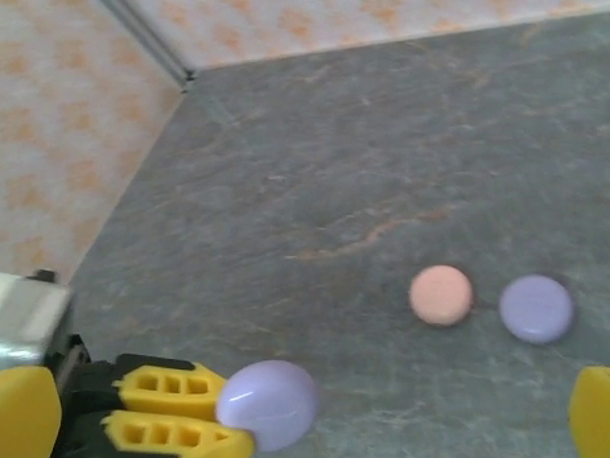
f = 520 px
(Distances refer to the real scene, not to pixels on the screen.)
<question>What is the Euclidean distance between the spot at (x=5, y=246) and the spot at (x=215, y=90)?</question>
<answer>385 millimetres</answer>
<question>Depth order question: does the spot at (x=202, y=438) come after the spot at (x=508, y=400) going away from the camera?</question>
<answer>no</answer>
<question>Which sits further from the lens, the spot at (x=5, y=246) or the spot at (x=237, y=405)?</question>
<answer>the spot at (x=5, y=246)</answer>
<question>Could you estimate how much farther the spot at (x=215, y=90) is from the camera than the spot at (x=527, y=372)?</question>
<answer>446 millimetres</answer>
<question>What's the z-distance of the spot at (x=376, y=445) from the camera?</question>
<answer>397 millimetres</answer>
